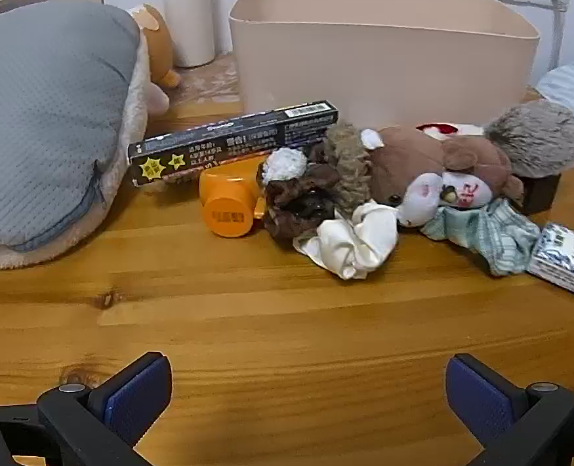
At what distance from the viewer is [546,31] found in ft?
2.42

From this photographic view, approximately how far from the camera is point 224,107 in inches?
20.90

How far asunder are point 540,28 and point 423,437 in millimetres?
789

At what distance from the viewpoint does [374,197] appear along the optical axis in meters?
0.33

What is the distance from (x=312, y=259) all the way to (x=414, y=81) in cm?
20.1

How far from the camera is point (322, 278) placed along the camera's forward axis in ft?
1.03

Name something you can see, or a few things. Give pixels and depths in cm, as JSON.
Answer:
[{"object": "plush squirrel", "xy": [456, 168], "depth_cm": 31.7}, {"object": "grey cushion", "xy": [3, 135], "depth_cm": 30.4}, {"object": "long black box", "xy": [233, 132], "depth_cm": 34.7}, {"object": "brown scrunchie", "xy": [302, 201], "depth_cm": 30.8}, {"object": "orange cap", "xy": [229, 204], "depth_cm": 33.0}, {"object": "white scrunchie", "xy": [357, 240], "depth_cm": 28.6}]

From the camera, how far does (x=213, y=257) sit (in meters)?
0.33

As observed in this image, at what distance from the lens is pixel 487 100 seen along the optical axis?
424mm

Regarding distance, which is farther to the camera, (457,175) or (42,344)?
(457,175)

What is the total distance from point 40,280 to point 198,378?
0.15m

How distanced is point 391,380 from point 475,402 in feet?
0.47

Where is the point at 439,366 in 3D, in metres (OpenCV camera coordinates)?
(0.084, 0.074, 0.257)

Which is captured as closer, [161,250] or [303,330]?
[303,330]

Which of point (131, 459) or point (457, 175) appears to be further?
point (457, 175)

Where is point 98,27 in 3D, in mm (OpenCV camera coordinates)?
(-170, -184, 388)

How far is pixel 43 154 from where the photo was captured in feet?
1.01

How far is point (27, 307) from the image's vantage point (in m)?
0.30
